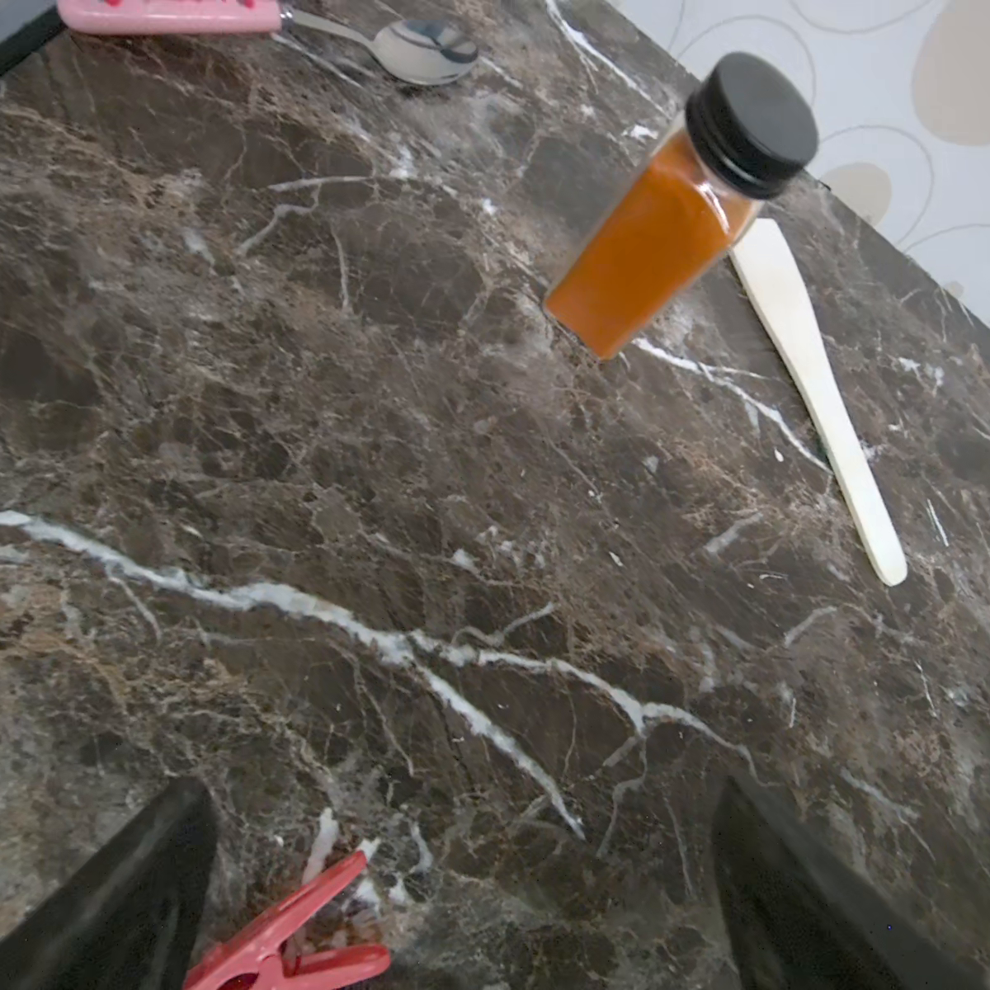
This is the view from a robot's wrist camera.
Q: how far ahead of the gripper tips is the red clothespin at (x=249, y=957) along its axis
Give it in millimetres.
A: 16 mm
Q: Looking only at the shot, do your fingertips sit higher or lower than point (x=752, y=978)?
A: higher
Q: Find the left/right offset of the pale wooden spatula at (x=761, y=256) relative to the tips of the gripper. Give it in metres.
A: 0.178 m to the right
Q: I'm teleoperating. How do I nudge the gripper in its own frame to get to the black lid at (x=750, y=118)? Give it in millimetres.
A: 89 mm to the right, 107 mm up and 138 mm forward
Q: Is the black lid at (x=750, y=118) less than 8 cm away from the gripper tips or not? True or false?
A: false
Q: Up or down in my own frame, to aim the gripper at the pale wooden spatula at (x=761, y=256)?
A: up
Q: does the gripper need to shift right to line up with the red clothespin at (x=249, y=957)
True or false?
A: false
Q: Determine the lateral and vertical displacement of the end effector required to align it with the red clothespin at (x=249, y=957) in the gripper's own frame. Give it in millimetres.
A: 55 mm to the left and 79 mm down
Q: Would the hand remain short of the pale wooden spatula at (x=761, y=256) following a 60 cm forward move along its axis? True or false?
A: false
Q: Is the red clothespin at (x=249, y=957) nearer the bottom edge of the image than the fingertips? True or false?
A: true
